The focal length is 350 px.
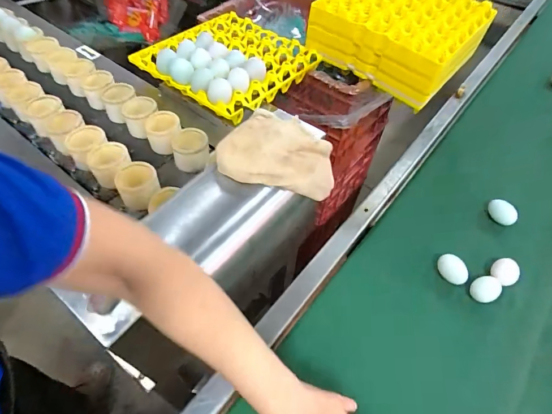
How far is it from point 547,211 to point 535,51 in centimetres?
66.6

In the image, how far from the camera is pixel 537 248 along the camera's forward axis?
26.86 inches

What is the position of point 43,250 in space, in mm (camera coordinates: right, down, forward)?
(-161, 30, 244)

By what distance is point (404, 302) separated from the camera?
635mm

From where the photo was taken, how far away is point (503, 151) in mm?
844

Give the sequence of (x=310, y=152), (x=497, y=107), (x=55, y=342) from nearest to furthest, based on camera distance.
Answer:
(x=310, y=152) < (x=497, y=107) < (x=55, y=342)

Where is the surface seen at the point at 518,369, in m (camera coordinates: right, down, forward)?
(0.392, 0.262, 0.569)

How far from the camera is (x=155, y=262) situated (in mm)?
313

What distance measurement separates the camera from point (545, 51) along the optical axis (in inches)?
43.68

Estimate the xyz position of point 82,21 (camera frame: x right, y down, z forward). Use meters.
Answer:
(-0.880, -0.842, 1.599)

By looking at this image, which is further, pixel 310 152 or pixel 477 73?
pixel 477 73

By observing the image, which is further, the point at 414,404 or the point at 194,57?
the point at 194,57

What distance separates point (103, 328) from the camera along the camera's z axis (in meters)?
0.460

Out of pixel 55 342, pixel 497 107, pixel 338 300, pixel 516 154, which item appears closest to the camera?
pixel 338 300

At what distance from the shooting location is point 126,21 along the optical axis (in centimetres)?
165.6

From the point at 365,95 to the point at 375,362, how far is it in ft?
1.721

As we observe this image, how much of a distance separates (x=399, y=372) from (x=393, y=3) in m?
0.715

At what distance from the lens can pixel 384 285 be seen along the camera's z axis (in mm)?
649

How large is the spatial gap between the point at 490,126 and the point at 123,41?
1481 mm

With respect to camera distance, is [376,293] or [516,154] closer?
[376,293]

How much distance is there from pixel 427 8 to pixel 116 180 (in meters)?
0.698

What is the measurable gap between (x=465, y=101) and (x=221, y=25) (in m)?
0.666

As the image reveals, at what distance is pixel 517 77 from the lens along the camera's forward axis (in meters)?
1.023
